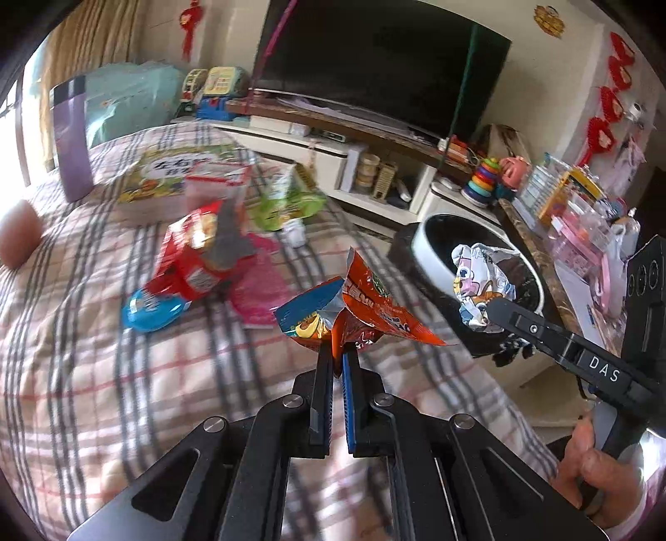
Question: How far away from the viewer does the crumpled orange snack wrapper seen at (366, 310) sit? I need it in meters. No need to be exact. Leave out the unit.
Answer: 0.11

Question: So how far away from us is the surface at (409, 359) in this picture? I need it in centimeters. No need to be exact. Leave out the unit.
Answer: 19

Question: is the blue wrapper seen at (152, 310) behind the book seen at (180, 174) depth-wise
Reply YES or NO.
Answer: NO.

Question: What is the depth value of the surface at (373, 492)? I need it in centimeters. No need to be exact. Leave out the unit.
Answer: 12

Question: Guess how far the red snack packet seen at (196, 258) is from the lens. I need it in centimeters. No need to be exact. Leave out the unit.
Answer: 14

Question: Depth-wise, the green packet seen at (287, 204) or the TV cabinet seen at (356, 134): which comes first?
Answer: green packet

